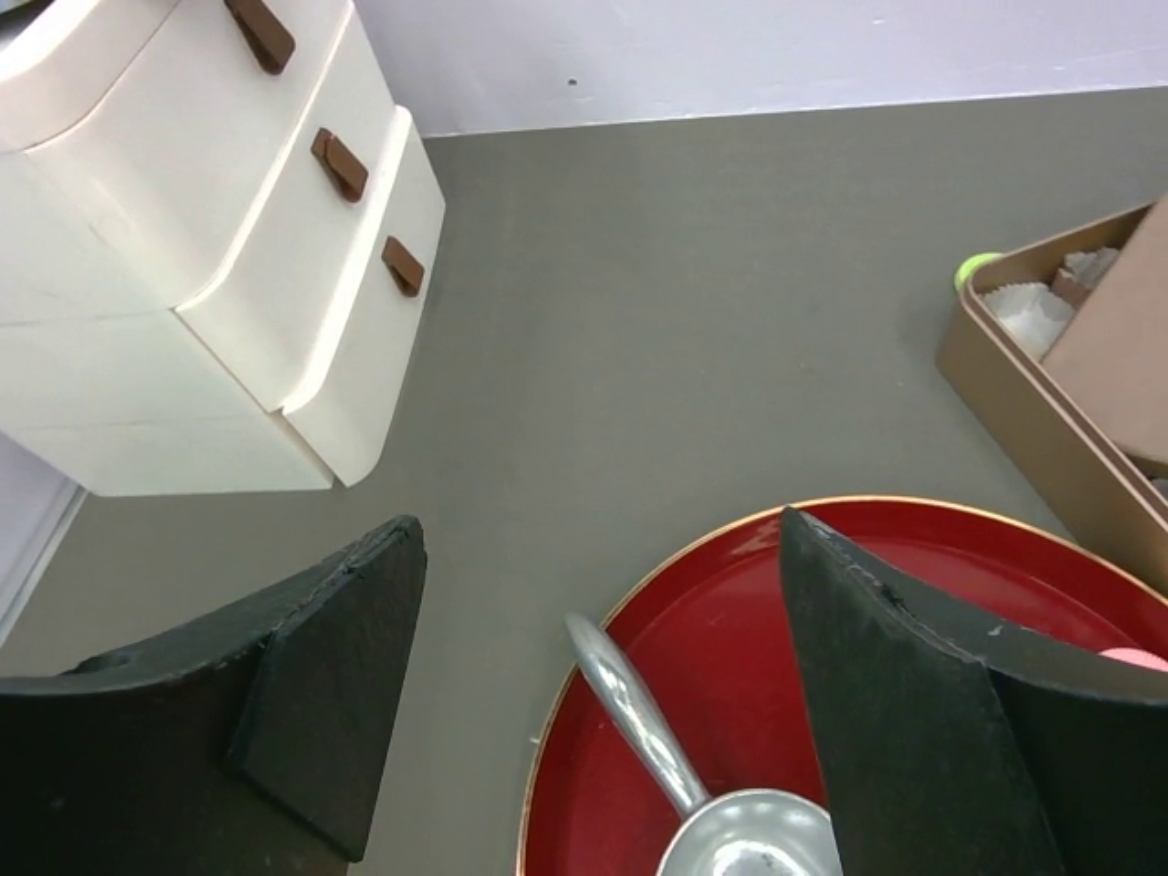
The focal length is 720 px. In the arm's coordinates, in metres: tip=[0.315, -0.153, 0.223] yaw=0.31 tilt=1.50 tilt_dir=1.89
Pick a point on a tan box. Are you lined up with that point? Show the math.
Tan box: at (1105, 500)
Spot straight below the gripper: (651, 727)
Gap right in the picture ≈ 0.204 m
Gap up in the picture ≈ 0.091 m
Picture right, in the arm's axes = (cos(yaw), sin(yaw)) = (cos(0.31), sin(0.31)) = (0.952, 0.305)
Picture up, in the arm's axes = (-sin(yaw), cos(yaw)) = (-0.305, 0.952)
Move = gap right × picture right + gap up × picture up = 0.204 × (0.952, 0.305) + 0.091 × (-0.305, 0.952) = (0.166, 0.149) m
Target = tip + move = (0.315, -0.153) + (0.166, 0.149) = (0.481, -0.004) m
Length of the move = √(0.166² + 0.149²) = 0.223 m
Lined up (within 0.02 m)? 0.223 ≥ 0.02, so no
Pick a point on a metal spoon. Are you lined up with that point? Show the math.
Metal spoon: at (740, 831)
Spot straight below the gripper: (651, 727)
Gap right in the picture ≈ 0.030 m
Gap up in the picture ≈ -0.036 m
Picture right, in the arm's axes = (cos(yaw), sin(yaw)) = (cos(0.31), sin(0.31)) = (0.952, 0.305)
Picture up, in the arm's axes = (-sin(yaw), cos(yaw)) = (-0.305, 0.952)
Move = gap right × picture right + gap up × picture up = 0.030 × (0.952, 0.305) + (-0.036) × (-0.305, 0.952) = (0.040, -0.025) m
Target = tip + move = (0.315, -0.153) + (0.040, -0.025) = (0.355, -0.178) m
Length of the move = √(0.040² + (-0.025)²) = 0.047 m
Lined up (within 0.02 m)? 0.047 ≥ 0.02, so no
